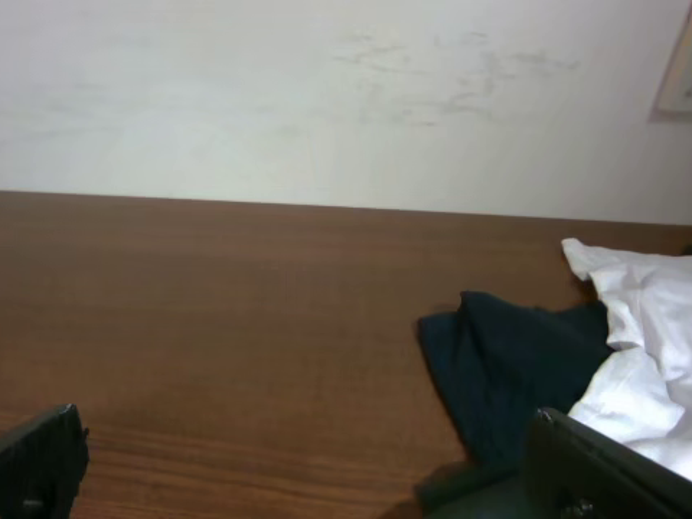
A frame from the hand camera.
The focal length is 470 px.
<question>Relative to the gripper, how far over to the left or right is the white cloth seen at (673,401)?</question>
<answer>right: 247 mm</answer>
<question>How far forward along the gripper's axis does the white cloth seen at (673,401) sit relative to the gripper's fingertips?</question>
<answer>172 mm</answer>
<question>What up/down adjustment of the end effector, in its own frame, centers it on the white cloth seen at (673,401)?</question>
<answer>down: 145 mm</answer>
